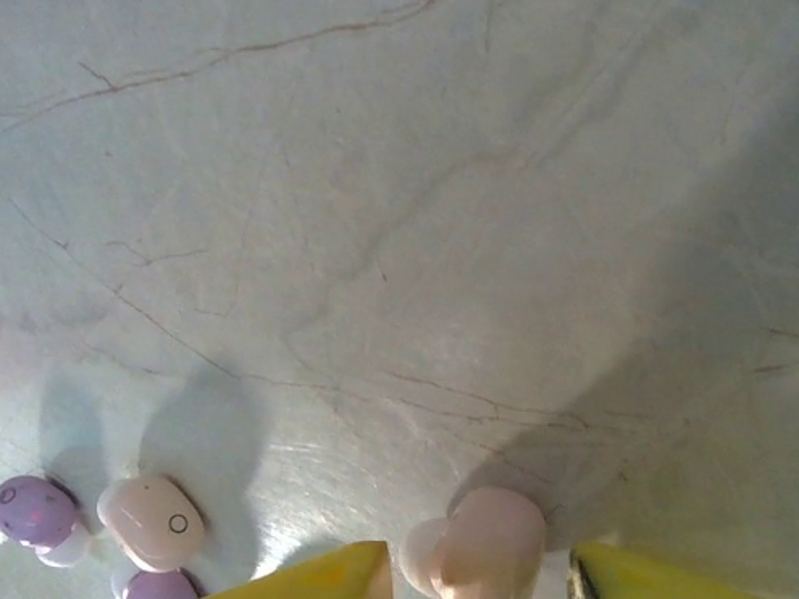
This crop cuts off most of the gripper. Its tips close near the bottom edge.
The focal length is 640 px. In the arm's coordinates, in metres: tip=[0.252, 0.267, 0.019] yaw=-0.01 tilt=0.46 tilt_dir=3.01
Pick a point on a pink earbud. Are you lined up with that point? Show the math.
Pink earbud: at (481, 552)
Where the gripper would land: (480, 575)
Offset right in the image ~ 0.002 m
Offset up in the image ~ 0.007 m
Image right, in the arm's axes = (cos(yaw), sin(yaw)) = (cos(-0.01), sin(-0.01)) = (1.000, -0.010)
Image up, in the arm's axes = (-sin(yaw), cos(yaw)) = (0.010, 1.000)
Move = offset right * image right + offset up * image up = 0.002 * (1.000, -0.010) + 0.007 * (0.010, 1.000) = (0.002, 0.007) m
Goal = tip + move = (0.252, 0.267) + (0.002, 0.007) = (0.254, 0.274) m
Distance to move = sqrt(0.002**2 + 0.007**2) = 0.007 m
Lined up (within 0.02 m)? 0.007 < 0.02, so yes
